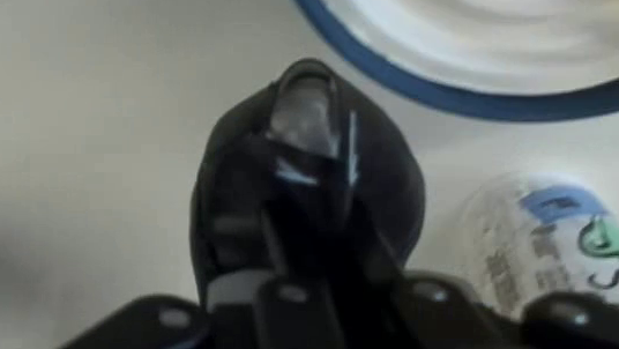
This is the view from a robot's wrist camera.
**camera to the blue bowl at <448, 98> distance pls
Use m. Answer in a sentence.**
The distance between the lens and the blue bowl at <448, 98> is 0.282 meters.

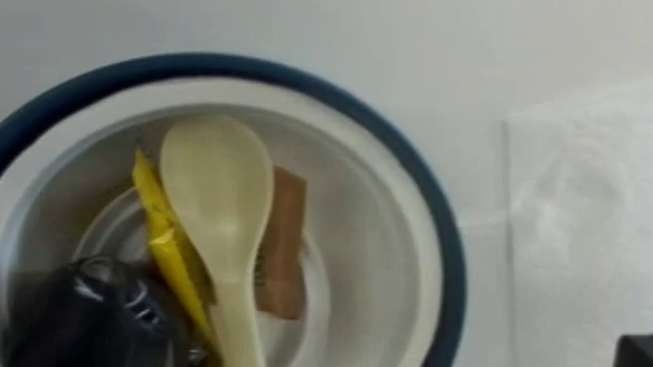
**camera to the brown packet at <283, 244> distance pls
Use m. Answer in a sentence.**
The distance between the lens and the brown packet at <283, 244> is 0.272 meters.

